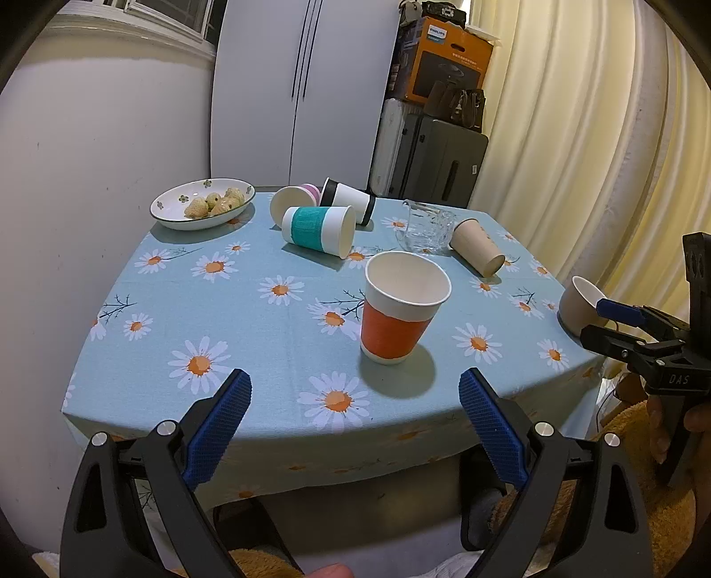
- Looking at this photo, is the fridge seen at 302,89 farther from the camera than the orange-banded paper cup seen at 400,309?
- Yes.
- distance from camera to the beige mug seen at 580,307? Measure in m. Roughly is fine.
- 0.32 m.
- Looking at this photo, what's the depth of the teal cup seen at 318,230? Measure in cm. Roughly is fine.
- 35 cm.
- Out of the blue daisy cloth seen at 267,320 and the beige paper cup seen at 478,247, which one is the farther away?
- The beige paper cup.
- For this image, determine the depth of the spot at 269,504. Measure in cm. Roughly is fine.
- 44 cm.
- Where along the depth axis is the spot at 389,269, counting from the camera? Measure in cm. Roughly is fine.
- 25 cm.
